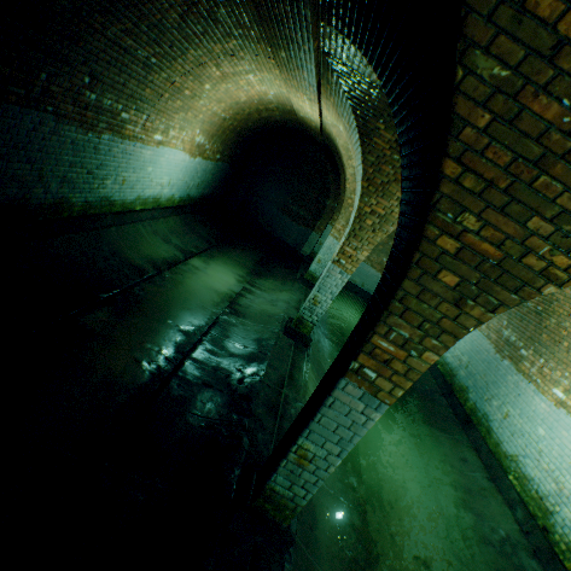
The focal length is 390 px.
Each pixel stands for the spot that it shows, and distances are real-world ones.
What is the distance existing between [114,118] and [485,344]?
10.1 meters

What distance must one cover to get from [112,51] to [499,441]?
32.2 feet

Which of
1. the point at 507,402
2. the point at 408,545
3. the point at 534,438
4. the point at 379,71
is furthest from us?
the point at 507,402

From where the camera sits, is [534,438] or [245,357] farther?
[534,438]

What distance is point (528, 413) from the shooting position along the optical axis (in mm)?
7761

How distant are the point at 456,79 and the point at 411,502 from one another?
20.5ft

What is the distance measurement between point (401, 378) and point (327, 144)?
13190 millimetres

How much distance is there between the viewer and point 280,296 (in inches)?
434

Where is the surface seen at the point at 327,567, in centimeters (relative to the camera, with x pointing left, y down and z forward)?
(-45, 300, 384)

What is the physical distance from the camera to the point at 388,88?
11.5 feet

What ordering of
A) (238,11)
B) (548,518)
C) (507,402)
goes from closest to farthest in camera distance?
1. (238,11)
2. (548,518)
3. (507,402)

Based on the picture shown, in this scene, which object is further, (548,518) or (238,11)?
(548,518)

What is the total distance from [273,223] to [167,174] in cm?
811

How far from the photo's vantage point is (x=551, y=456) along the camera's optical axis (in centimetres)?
672

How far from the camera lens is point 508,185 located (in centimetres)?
218

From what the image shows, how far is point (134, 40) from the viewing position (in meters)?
5.75

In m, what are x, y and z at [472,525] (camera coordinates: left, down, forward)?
(-3.09, 3.99, 6.11)

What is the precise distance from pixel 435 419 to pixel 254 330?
16.6 ft

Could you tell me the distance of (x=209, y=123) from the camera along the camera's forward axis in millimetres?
10745

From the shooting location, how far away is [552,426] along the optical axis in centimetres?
706

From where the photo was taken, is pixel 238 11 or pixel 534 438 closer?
pixel 238 11

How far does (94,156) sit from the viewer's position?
683 cm

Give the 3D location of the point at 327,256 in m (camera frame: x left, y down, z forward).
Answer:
(-1.37, -0.89, 12.85)
